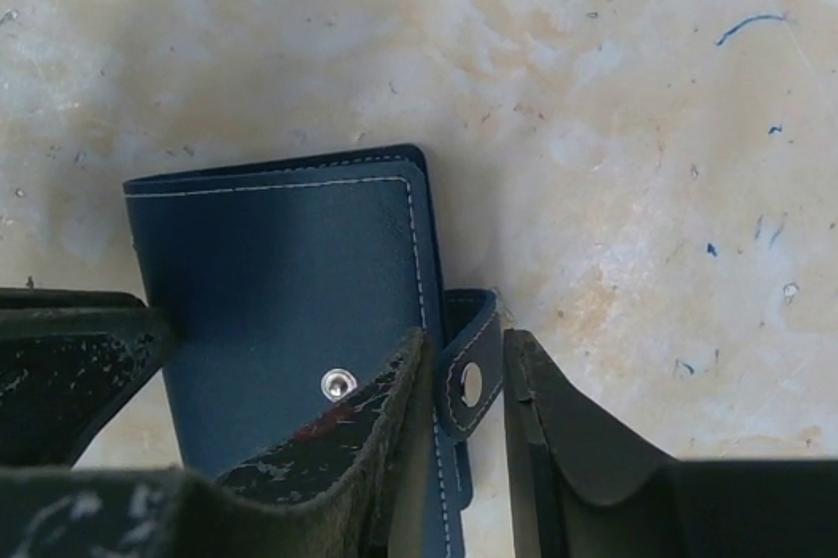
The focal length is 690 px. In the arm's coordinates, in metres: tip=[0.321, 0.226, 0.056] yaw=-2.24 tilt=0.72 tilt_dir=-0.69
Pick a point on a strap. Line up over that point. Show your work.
Strap: pixel (466, 388)
Spot straight below the gripper: (470, 318)
Error right in the picture ≈ -0.002 m
Error up in the picture ≈ -0.014 m
Picture right, in the arm's axes = (cos(yaw), sin(yaw)) = (cos(-2.24), sin(-2.24)) = (-0.620, -0.784)
Picture up, in the arm's axes = (-sin(yaw), cos(yaw)) = (0.784, -0.620)
Move = error right × picture right + error up × picture up = -0.002 × (-0.620, -0.784) + (-0.014) × (0.784, -0.620) = (-0.010, 0.010) m
Goal = tip + move = (0.321, 0.226) + (-0.010, 0.010) = (0.311, 0.236) m
Length of the move = √((-0.010)² + 0.010²) = 0.014 m
Already lined up (within 0.02 m)? 0.014 < 0.02, so yes
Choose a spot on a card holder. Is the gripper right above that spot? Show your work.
Card holder: pixel (288, 261)
Spot straight below the gripper: (470, 318)
Error right in the picture ≈ -0.043 m
Error up in the picture ≈ 0.014 m
Picture right, in the arm's axes = (cos(yaw), sin(yaw)) = (cos(-2.24), sin(-2.24)) = (-0.620, -0.784)
Picture up, in the arm's axes = (-sin(yaw), cos(yaw)) = (0.784, -0.620)
Move = error right × picture right + error up × picture up = -0.043 × (-0.620, -0.784) + 0.014 × (0.784, -0.620) = (0.038, 0.025) m
Goal = tip + move = (0.321, 0.226) + (0.038, 0.025) = (0.359, 0.251) m
Length of the move = √(0.038² + 0.025²) = 0.045 m
Lined up (within 0.02 m)? 0.045 ≥ 0.02, so no
